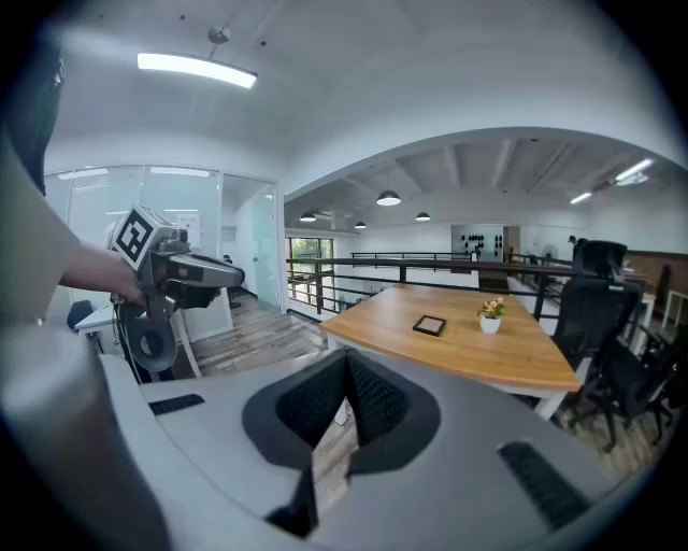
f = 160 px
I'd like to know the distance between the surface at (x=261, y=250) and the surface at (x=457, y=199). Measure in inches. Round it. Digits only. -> 246
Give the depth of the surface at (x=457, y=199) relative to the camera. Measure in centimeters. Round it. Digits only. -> 481
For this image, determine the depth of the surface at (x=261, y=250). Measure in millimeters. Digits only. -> 2926
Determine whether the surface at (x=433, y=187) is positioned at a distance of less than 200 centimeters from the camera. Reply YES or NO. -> NO
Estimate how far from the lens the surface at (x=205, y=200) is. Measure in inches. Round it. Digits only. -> 67
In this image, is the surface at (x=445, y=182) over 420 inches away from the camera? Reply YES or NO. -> NO
